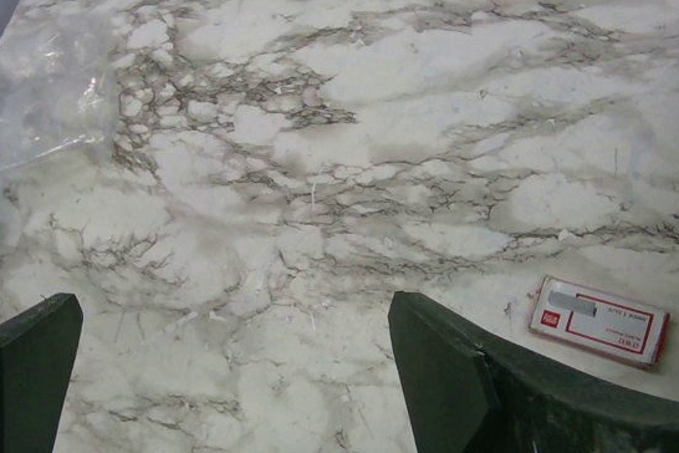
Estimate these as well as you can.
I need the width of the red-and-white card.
That'd be about 3.7cm.
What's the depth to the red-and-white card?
Roughly 33.6cm from the viewpoint.
